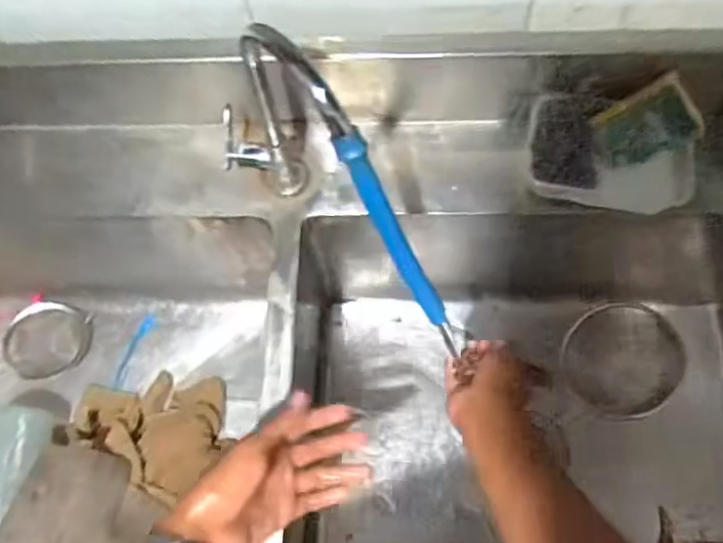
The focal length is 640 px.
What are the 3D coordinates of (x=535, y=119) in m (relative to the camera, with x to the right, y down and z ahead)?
(0.189, -0.165, 0.696)

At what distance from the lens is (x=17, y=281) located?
46.85 inches

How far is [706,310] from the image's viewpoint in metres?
0.877

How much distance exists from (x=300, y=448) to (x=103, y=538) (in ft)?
1.221

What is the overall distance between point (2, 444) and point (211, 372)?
28.5 centimetres

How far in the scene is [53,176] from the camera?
122.8cm

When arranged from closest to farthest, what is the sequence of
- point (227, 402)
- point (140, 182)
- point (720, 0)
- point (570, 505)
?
1. point (570, 505)
2. point (720, 0)
3. point (140, 182)
4. point (227, 402)

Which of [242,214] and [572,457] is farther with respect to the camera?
[572,457]

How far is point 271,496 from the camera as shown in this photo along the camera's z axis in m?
0.530

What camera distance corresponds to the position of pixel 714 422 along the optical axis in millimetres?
856

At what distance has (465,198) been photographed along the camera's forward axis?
731 mm

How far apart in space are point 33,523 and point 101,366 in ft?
0.776

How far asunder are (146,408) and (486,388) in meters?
0.564

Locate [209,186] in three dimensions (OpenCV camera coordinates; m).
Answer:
(-0.175, -0.097, 0.738)

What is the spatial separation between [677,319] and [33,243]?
1.114 m

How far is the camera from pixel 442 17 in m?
0.699

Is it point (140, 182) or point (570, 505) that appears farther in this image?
point (140, 182)

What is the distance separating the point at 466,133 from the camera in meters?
0.756

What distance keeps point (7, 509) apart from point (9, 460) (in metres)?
0.061

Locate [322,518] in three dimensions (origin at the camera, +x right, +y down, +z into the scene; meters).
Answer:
(-0.052, 0.323, 0.836)

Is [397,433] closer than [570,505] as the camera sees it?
No

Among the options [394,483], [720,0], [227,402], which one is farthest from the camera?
[227,402]

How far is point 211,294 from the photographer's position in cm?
101.2
